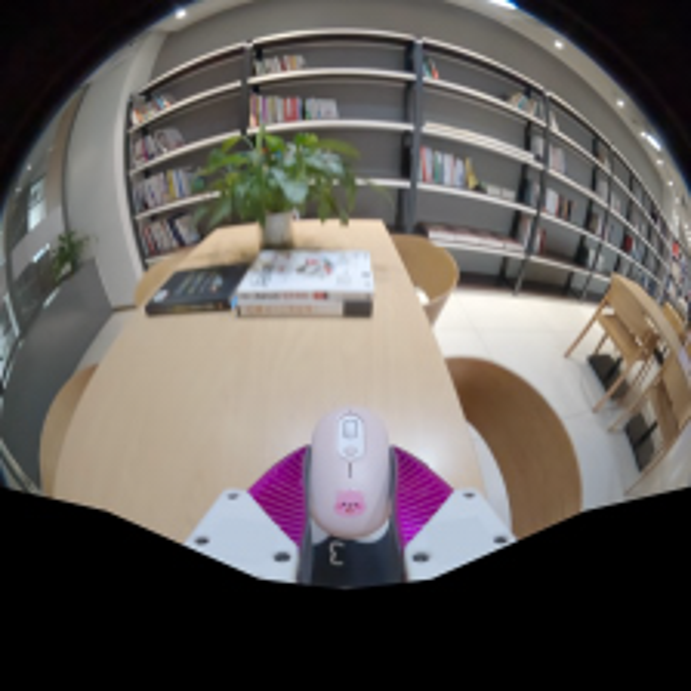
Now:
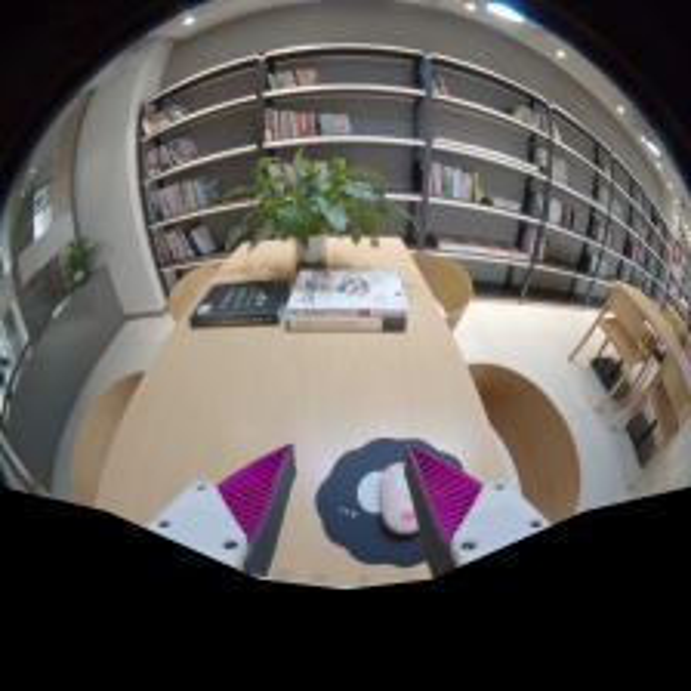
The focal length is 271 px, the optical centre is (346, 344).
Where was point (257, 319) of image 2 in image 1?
[209, 305]
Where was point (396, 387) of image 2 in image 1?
[351, 383]
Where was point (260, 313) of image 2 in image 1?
[212, 298]
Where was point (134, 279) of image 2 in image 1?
[119, 270]
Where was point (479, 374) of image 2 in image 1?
[460, 368]
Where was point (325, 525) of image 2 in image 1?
hidden
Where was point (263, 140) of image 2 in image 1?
[248, 126]
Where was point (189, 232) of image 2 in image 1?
[174, 222]
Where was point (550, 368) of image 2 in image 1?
[545, 364]
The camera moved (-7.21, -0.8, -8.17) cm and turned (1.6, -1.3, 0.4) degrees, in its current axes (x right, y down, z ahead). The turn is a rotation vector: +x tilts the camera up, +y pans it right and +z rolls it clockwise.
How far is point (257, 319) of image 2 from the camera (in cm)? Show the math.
Match in image 1: (209, 305)
Lens distortion: too large to triangulate
Estimated depth ≈ 60.7 cm
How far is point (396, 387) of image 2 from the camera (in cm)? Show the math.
Match in image 1: (351, 383)
Lens distortion: small
Corrected for the turn = (351, 383) rotated by (-1.6, 1.3, -0.4) degrees = (357, 391)
Disparity in x = 357 - 396 = -39 px
Pixels from centre = 357 - 346 = 11 px
Depth = (focal length · move right - pixels from centre · move ahead) / disparity = (271 · (-7.21) - 11 · (-8.17)) / (-39) = (-1953.91 - (-89.87)) / (-39) = -1864.04 / (-39) = 47.8 cm
